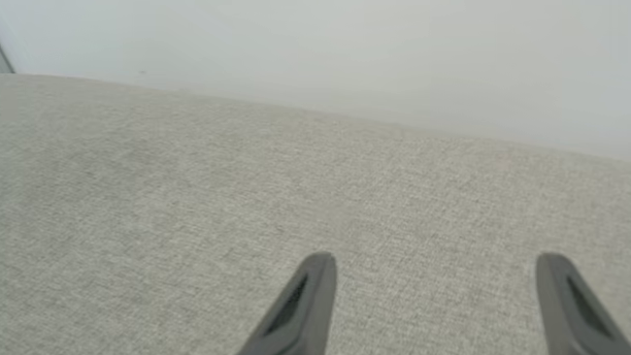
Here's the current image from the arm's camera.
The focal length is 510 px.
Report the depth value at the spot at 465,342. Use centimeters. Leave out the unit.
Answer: 15.9
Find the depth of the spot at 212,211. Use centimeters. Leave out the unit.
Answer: 25.3
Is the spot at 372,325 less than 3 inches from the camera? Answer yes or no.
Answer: no
